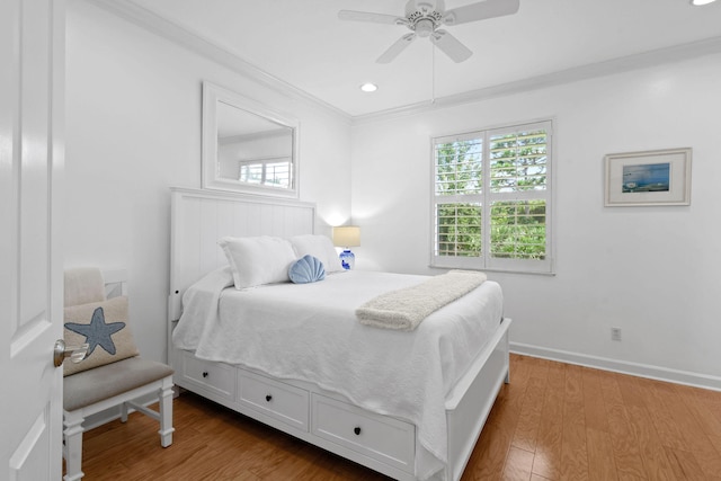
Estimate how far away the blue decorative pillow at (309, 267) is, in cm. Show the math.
Endpoints: (287, 271), (325, 271)
Actual span: about 29.5 cm
Span in the image = 325 - 287 = 38 px
Focal length: about 360 px
Depth = focal length * actual span / span in the image = 360 * 29.5 / 38 = 279.5 cm
